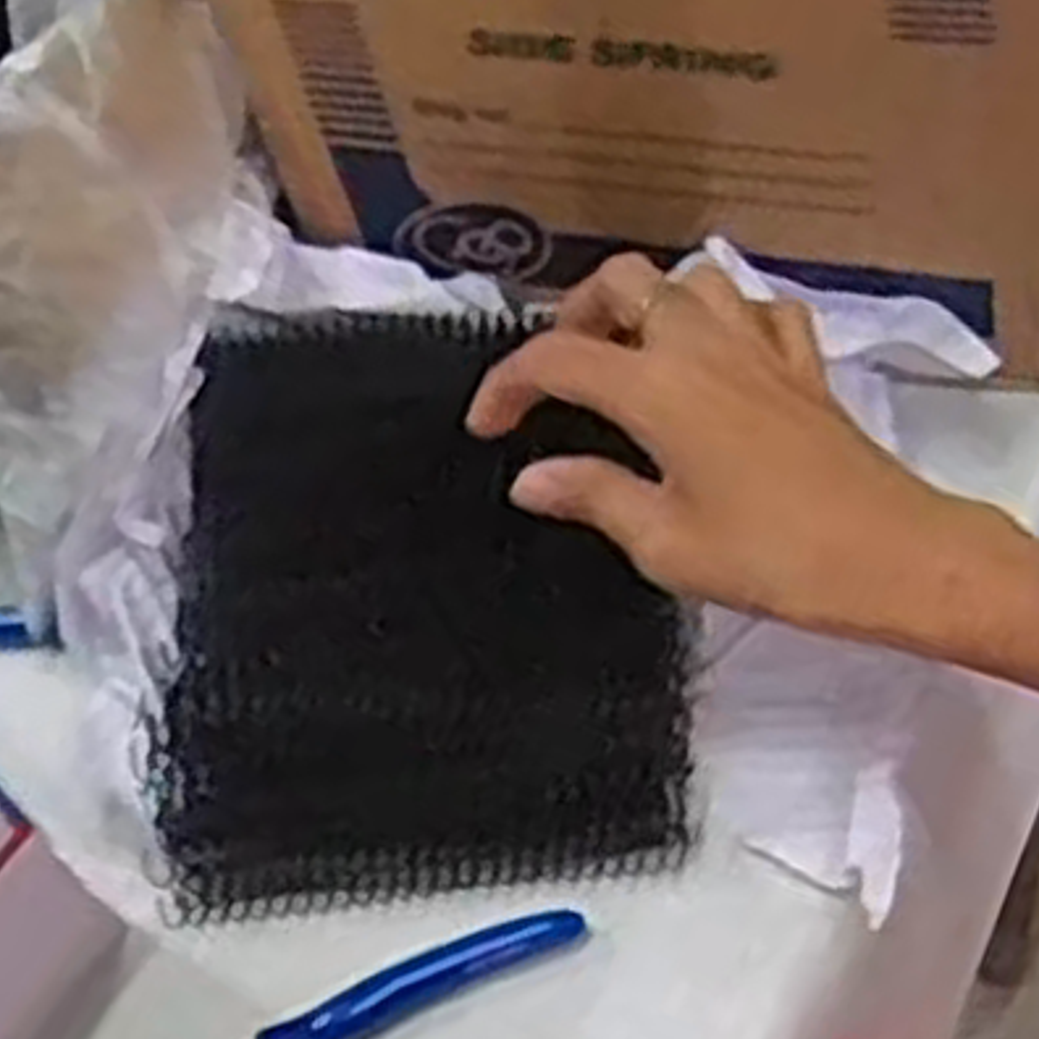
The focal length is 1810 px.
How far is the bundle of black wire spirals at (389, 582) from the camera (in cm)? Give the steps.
Edges: (419, 314), (419, 897)
Real span ≈ 18.7 cm
Span in pixels = 897 - 314 = 583 px
Distance from the camera = focal length · real span / span in pixels = 1810 · 18.7 / 583 = 58.1 cm
